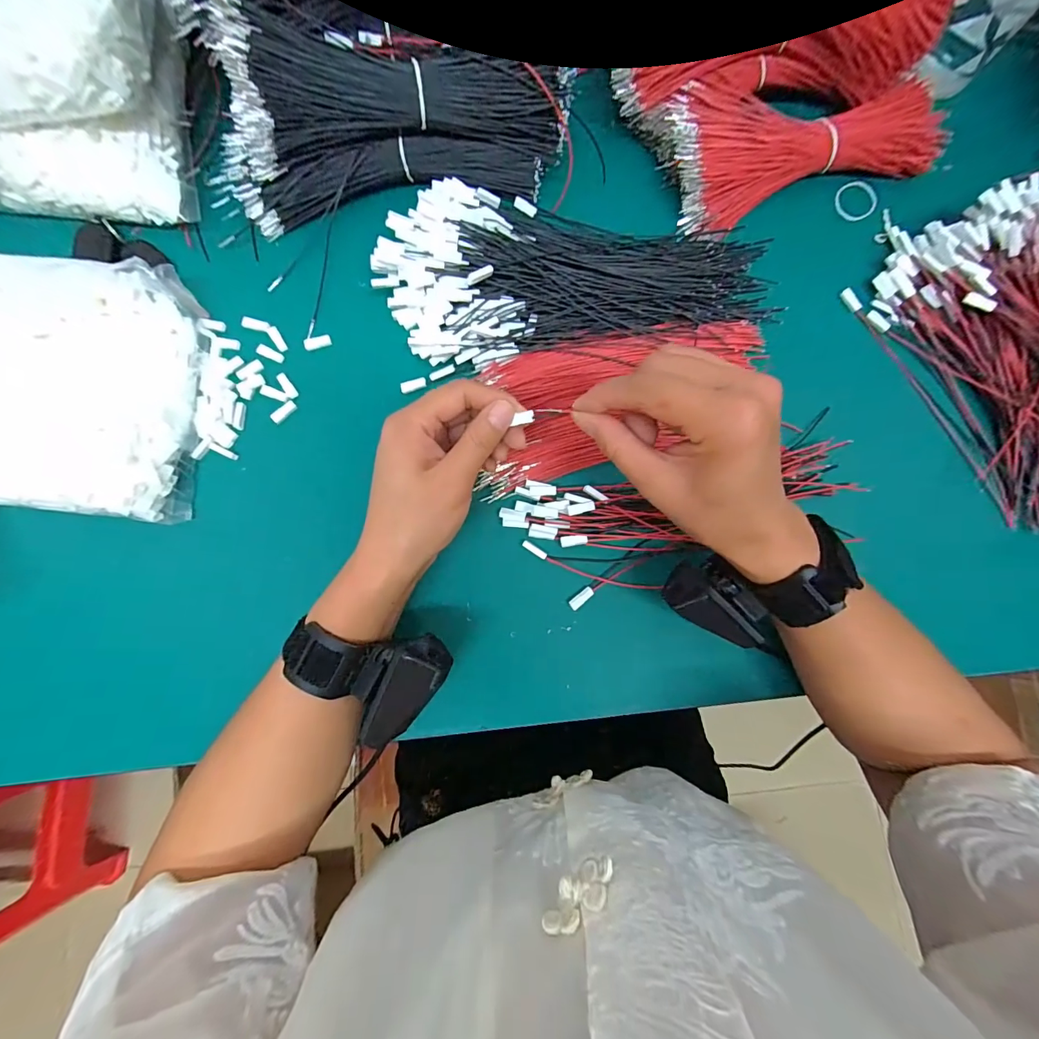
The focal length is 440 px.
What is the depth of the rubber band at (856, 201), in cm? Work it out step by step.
Endpoints: (833, 201), (878, 201)
Physical size ~ 3.8 cm
Apparent size = 878 - 833 = 45 px
Distance from the camera = focal length * physical size / apparent size = 440 * 3.8 / 45 = 37.2 cm
